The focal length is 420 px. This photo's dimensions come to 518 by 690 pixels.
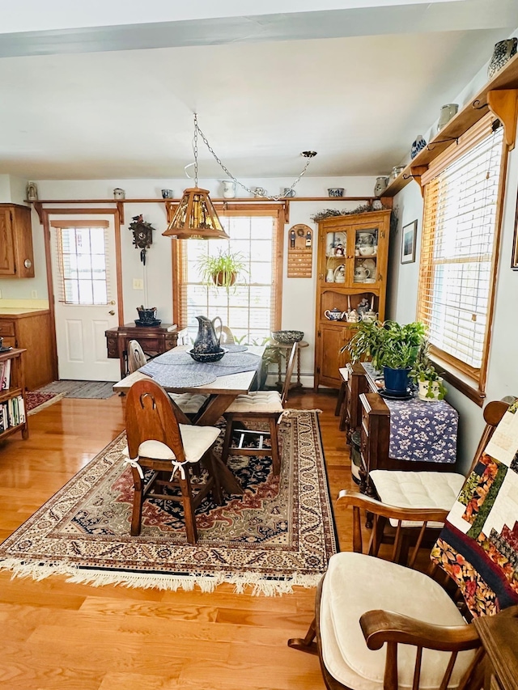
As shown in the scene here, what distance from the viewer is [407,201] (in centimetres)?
381

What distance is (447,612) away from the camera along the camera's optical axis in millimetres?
1194

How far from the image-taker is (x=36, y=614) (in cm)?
171

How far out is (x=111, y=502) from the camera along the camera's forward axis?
8.43ft

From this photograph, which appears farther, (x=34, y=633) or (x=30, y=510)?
(x=30, y=510)

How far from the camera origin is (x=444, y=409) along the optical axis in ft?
7.14

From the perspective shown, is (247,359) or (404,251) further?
(404,251)

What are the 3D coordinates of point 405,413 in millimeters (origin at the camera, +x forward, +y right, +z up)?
(2170, 758, -357)

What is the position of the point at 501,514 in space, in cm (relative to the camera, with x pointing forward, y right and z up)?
(119, 69, -49)

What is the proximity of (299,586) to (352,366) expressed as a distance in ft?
5.85

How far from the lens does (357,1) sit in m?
1.47

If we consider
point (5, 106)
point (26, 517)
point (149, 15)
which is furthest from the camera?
point (5, 106)

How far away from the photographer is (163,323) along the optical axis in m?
5.15

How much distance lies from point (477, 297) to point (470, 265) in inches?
9.6

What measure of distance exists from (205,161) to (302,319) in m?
2.04

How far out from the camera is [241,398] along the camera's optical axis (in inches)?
122

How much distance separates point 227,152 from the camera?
3840mm

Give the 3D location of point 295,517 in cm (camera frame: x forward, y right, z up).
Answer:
(241, 21, -99)

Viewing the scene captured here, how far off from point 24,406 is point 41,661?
2298mm

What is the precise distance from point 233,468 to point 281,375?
6.70 ft

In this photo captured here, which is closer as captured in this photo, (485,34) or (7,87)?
(485,34)

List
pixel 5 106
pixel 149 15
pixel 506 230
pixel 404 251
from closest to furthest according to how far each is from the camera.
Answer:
pixel 149 15
pixel 506 230
pixel 5 106
pixel 404 251

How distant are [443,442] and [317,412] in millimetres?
2092
